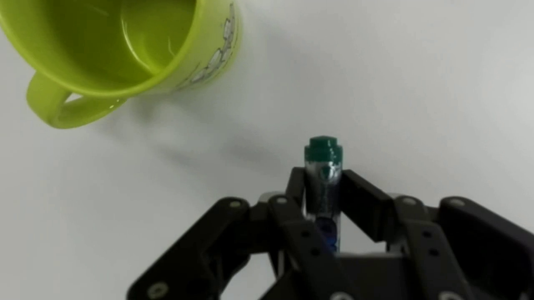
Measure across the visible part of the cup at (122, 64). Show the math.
Real size ≈ 11.7 cm
Edge pixels: (28, 64), (232, 64)
Apparent size = 232 - 28 = 204 px
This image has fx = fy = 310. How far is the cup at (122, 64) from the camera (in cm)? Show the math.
Distance from the camera = focal length × real size / apparent size = 310 × 11.7 / 204 = 17.8 cm
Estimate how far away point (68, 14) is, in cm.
15.3
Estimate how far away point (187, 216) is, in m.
0.241
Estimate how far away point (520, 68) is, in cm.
20.5
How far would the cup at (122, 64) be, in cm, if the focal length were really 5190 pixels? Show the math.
Distance from the camera = focal length × real size / apparent size = 5190 × 11.7 / 204 = 297.7 cm
